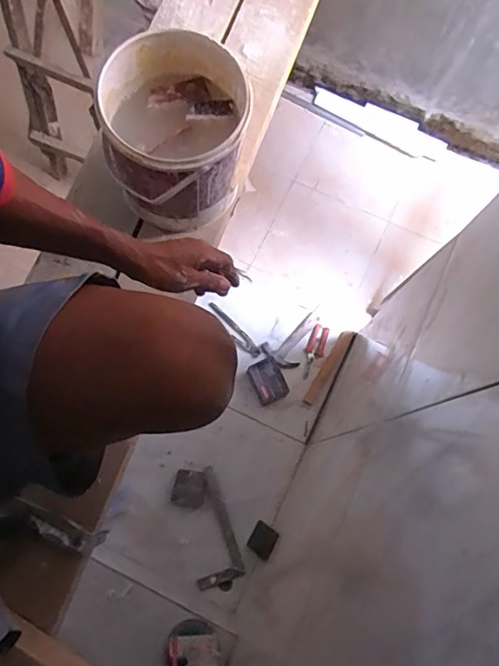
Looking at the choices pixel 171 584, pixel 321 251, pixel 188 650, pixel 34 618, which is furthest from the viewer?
pixel 321 251

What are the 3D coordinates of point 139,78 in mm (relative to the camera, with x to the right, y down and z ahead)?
(-150, -347, 677)

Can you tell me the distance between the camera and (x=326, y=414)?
4.964 ft

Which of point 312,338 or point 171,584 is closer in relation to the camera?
point 171,584

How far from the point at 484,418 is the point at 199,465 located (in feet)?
2.623

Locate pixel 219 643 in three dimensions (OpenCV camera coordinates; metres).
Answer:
(-0.067, 0.697, 1.099)

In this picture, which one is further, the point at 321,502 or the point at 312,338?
the point at 312,338

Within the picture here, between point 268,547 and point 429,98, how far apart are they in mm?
2291

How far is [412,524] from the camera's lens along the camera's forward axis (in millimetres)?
1351

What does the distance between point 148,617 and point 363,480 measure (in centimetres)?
67.6

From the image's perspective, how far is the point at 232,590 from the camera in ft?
4.427

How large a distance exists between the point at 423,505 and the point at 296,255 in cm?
141.4

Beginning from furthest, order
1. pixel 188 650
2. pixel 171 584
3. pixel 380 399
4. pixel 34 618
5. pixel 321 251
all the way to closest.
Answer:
pixel 321 251 → pixel 380 399 → pixel 171 584 → pixel 188 650 → pixel 34 618

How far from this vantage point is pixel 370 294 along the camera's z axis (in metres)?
2.380

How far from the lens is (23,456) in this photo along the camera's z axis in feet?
1.413

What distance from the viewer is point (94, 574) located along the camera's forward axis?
1.178 m

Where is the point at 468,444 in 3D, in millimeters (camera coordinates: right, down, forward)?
(589, 299, 1353)

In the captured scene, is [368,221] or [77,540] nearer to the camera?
[77,540]

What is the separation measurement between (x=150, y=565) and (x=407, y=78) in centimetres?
247.1

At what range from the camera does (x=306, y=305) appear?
2.378 metres

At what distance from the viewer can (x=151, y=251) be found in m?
0.551

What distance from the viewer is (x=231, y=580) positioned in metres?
1.360

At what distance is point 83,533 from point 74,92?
7.235ft
